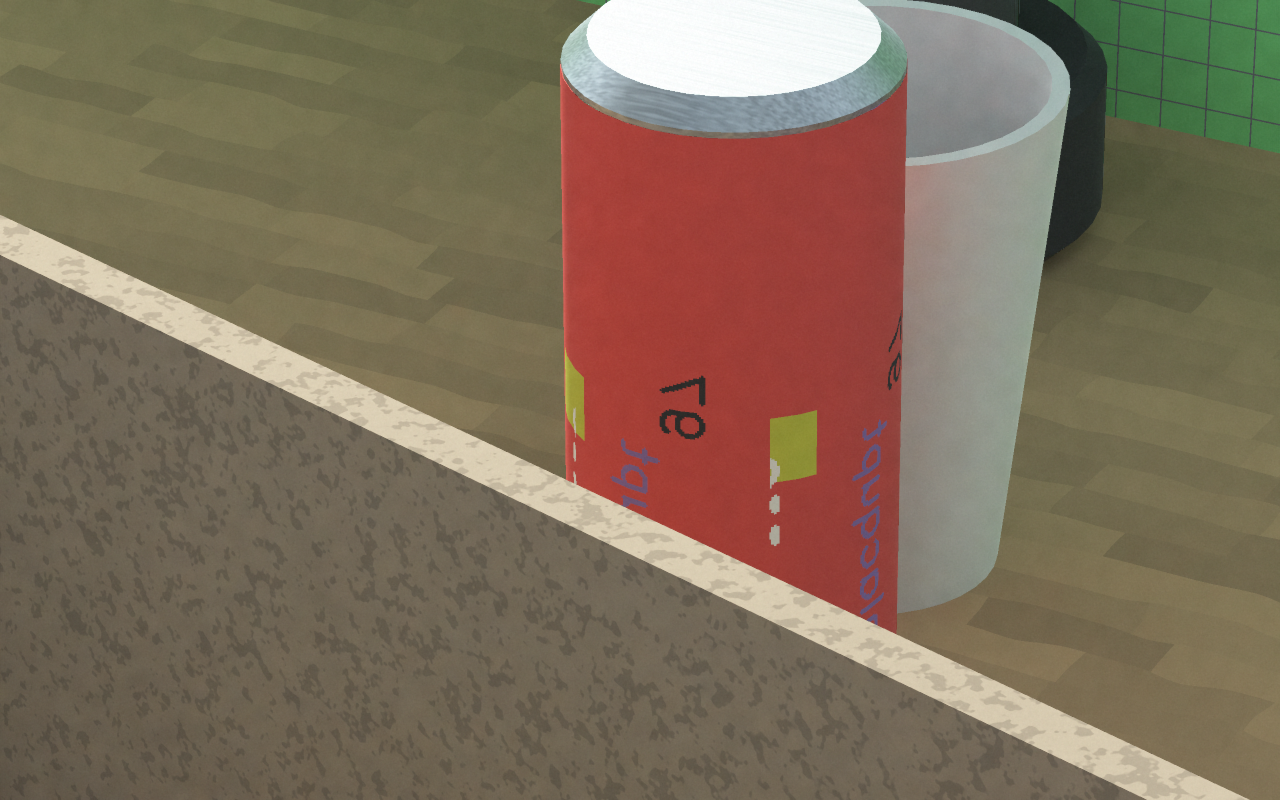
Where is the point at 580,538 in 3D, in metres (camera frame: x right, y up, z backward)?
(-0.007, -0.016, -0.627)

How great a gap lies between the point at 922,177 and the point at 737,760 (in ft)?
0.935

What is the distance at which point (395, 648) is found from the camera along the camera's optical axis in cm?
65.9

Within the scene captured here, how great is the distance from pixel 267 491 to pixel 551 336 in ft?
1.213

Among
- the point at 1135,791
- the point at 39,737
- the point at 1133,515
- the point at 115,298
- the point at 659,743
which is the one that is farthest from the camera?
the point at 1133,515

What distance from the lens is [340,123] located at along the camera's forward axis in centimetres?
111.5

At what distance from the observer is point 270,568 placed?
0.671 m

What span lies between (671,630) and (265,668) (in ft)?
0.253

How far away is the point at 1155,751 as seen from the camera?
905 millimetres

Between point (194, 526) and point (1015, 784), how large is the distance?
0.133m

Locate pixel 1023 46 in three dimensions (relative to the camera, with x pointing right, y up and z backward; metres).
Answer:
(0.065, 0.060, -0.933)

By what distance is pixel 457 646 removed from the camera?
65.0cm

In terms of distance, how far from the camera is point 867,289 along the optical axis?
2.745 ft

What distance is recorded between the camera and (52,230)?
107.4 cm

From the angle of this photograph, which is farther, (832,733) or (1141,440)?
(1141,440)

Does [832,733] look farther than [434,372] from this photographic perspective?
No

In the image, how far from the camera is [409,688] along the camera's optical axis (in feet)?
2.165
